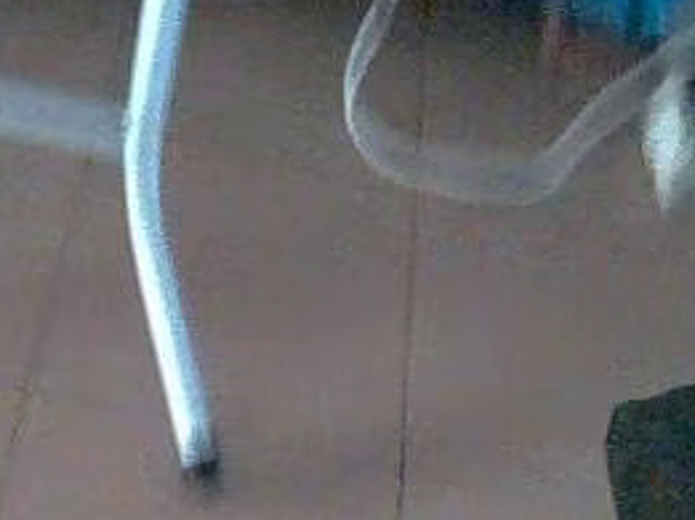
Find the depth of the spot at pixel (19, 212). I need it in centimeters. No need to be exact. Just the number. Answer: 89
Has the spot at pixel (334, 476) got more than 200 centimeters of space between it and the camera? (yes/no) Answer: no
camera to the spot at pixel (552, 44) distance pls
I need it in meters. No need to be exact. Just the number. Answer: 1.17
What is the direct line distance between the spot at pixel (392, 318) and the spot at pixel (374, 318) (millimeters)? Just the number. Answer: 16
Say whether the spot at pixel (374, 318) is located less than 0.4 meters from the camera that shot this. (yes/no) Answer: no
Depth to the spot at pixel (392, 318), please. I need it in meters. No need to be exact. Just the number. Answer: 0.92
